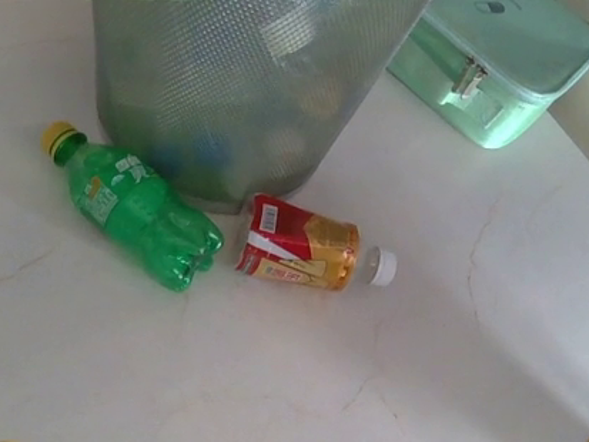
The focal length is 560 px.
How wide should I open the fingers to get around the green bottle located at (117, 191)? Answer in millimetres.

~56 mm

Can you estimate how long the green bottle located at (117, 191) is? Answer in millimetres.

~163 mm

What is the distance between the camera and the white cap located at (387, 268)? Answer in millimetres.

~463 mm

